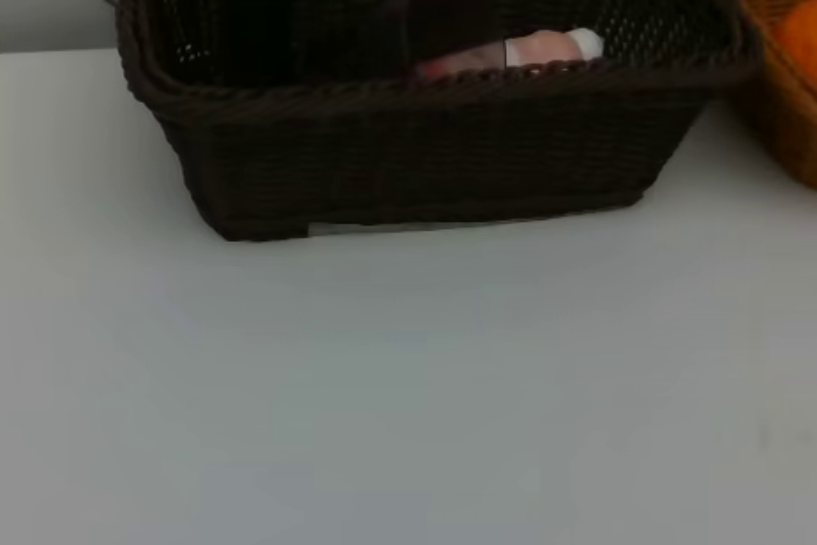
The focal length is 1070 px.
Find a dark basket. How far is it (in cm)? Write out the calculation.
Position in the image: (422, 152)
Endpoints: (136, 99), (708, 99)
Apparent size = 708 - 136 = 572 px
Real size ≈ 25.9 cm
Depth = focal length × real size / apparent size = 1070 × 25.9 / 572 = 48.4 cm
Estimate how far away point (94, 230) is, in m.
0.553
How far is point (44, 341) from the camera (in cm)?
50.2
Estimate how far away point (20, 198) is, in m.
0.567
